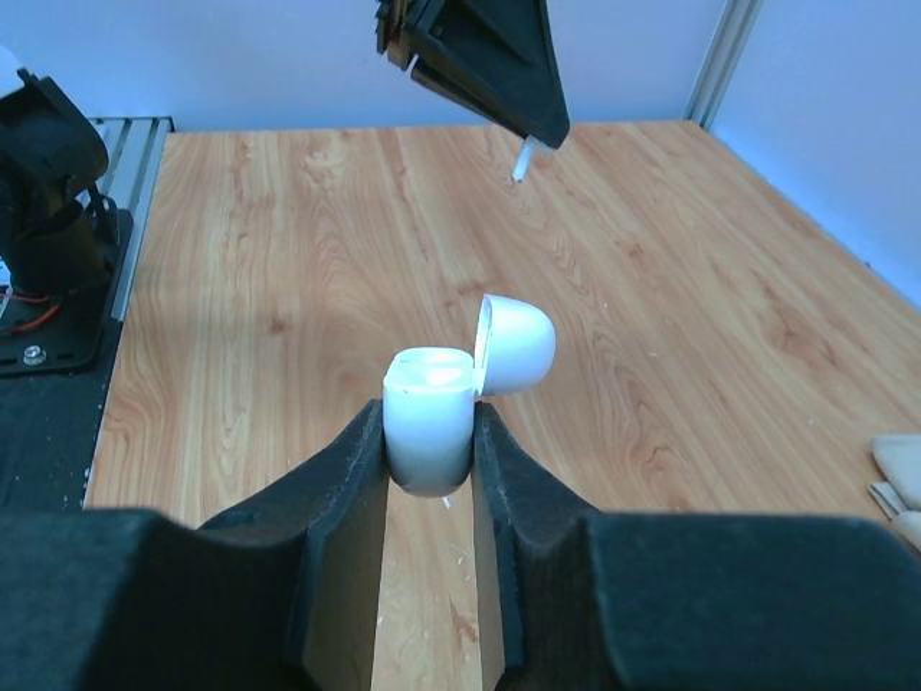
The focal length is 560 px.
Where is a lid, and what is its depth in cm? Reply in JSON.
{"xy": [515, 337], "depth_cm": 12.4}
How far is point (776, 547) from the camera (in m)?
0.03
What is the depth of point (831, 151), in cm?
63.9
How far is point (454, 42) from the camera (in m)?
0.24
